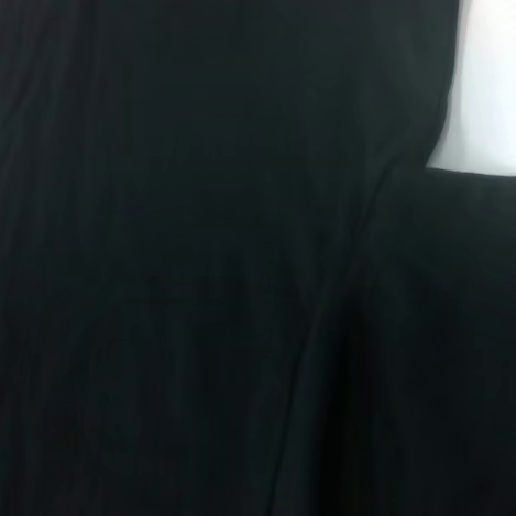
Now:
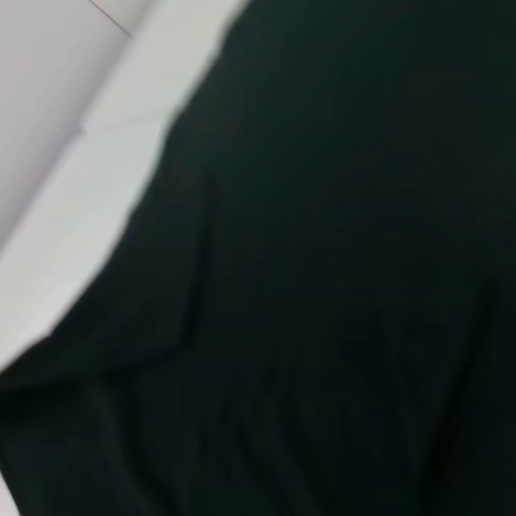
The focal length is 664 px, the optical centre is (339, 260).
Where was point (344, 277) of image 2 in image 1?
[60, 358]
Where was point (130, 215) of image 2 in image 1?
out of view
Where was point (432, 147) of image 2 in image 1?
[145, 172]
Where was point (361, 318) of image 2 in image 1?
[91, 413]
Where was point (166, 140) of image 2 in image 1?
out of view
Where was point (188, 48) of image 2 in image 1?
out of view
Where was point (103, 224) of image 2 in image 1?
out of view
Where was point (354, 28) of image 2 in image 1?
[19, 10]
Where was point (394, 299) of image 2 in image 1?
[129, 383]
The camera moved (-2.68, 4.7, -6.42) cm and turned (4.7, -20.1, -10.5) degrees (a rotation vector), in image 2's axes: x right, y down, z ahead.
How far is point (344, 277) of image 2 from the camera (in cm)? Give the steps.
In image 1: (60, 358)
Lens distortion: small
Corrected for the turn = (60, 358) rotated by (-4.7, 20.1, 10.5) degrees = (288, 376)
Disparity in y = 376 - 277 = 99 px
Pixels from centre = 376 - 260 = 116 px
Depth = (focal length * move down - pixels from centre * move ahead) / disparity = (664 * 4.7 - 116 * (-6.42)) / 99 = (3120.8 - (-744.72)) / 99 = 3865.52 / 99 = 39.0 cm
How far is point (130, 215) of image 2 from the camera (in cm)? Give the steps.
In image 1: out of view, so can't triangulate
Depth ~ 61.9 cm
